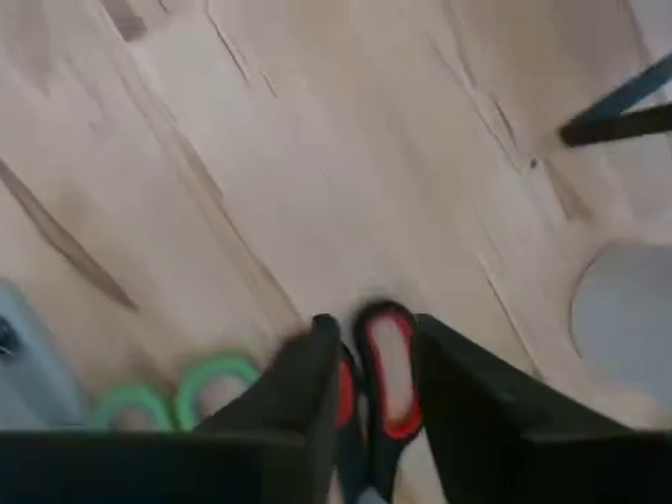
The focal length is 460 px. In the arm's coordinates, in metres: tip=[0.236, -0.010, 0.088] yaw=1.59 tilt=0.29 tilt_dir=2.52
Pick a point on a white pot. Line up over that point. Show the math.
White pot: at (665, 329)
Spot straight below the gripper: (314, 266)
Gap right in the image ≈ 0.143 m
Gap up in the image ≈ -0.024 m
Image right, in the arm's axes = (cos(yaw), sin(yaw)) = (cos(1.59), sin(1.59)) = (-0.019, 1.000)
Image up, in the arm's axes = (-sin(yaw), cos(yaw)) = (-1.000, -0.019)
Move = gap right × image right + gap up × image up = 0.143 × (-0.019, 1.000) + (-0.024) × (-1.000, -0.019) = (0.021, 0.143) m
Goal = tip + move = (0.236, -0.010) + (0.021, 0.143) = (0.257, 0.133) m
Length of the move = √(0.021² + 0.143²) = 0.145 m
Lined up before the move (within 0.02 m)? 0.145 ≥ 0.02, so no
